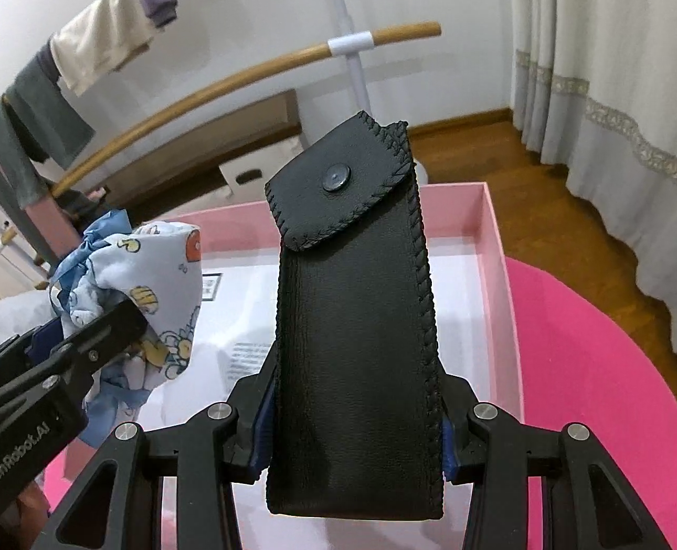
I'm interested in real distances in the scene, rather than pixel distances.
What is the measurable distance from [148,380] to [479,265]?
212 mm

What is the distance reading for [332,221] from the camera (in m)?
0.110

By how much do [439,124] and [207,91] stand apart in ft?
3.554

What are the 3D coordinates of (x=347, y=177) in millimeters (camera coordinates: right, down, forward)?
(3, -35, 114)

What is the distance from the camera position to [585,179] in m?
0.896

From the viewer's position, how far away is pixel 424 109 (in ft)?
4.397

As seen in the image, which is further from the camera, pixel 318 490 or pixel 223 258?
pixel 223 258

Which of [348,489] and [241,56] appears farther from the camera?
[241,56]

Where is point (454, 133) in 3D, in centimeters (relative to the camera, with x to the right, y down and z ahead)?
(55.6, -68.1, 138.8)

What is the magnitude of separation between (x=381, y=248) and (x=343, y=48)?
3.006 feet

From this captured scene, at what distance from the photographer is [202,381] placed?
209 mm

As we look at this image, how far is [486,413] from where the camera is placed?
7.5 centimetres

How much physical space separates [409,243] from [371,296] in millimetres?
20

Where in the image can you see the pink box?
(493, 224)

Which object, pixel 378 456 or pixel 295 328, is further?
pixel 295 328

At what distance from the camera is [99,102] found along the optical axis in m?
0.940

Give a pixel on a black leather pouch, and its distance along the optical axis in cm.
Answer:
(354,324), 9.6 cm

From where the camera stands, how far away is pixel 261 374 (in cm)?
9.8

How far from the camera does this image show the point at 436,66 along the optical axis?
115.3 centimetres
